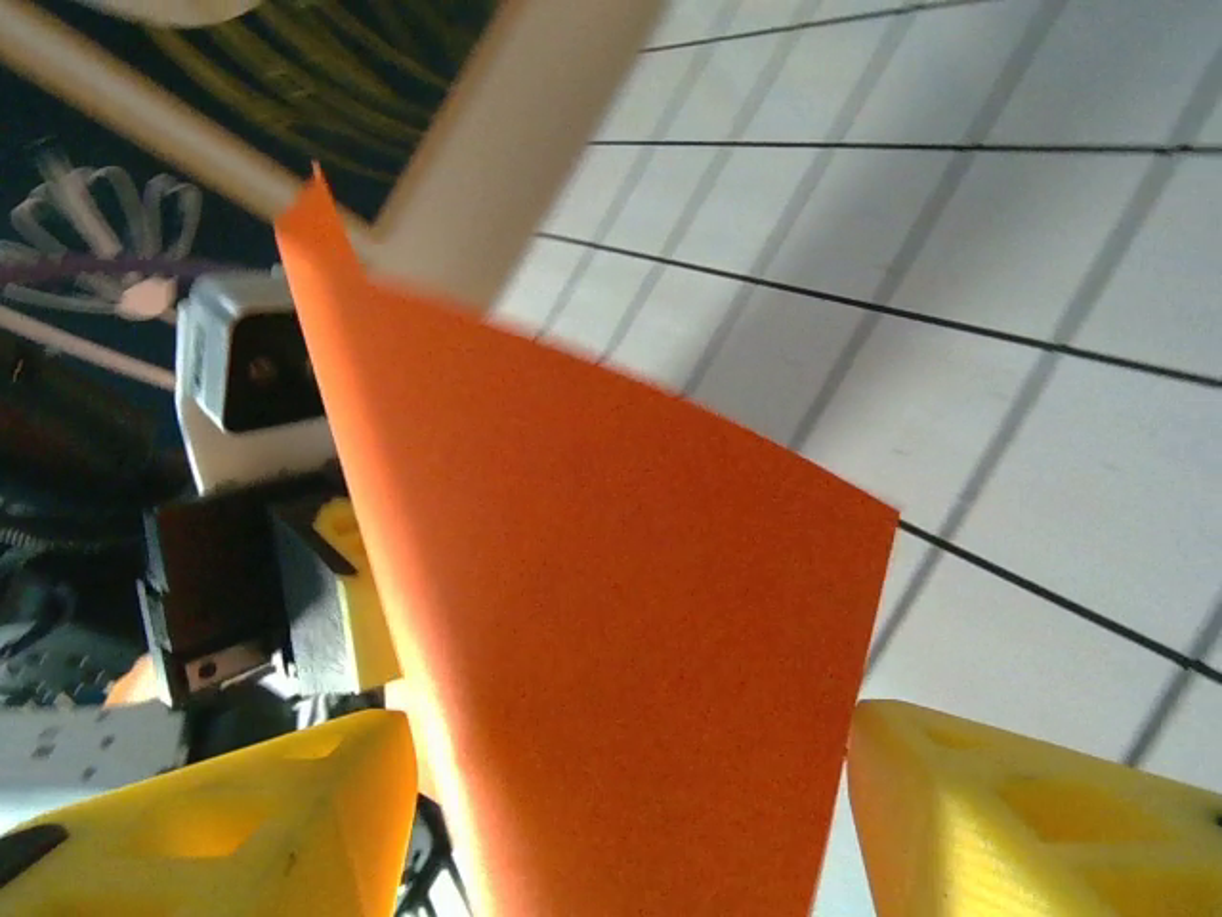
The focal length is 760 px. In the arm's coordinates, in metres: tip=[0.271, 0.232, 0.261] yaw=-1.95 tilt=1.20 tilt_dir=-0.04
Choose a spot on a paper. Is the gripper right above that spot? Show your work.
Paper: at (611, 633)
Going straight down, the gripper lands at: (627, 745)
Offset right in the picture ≈ 0.004 m
Offset up in the picture ≈ 0.011 m
Picture right, in the arm's axes = (cos(yaw), sin(yaw)) = (cos(-1.95), sin(-1.95)) = (-0.370, -0.929)
Picture up, in the arm's axes = (-sin(yaw), cos(yaw)) = (0.929, -0.370)
Move = offset right × picture right + offset up × picture up = 0.004 × (-0.370, -0.929) + 0.011 × (0.929, -0.370) = (0.009, -0.008) m
New position = tip + move = (0.271, 0.232) + (0.009, -0.008) = (0.280, 0.224) m
Distance to move = √(0.009² + (-0.008)²) = 0.012 m
Lined up (within 0.02 m)? 0.012 < 0.02, so yes
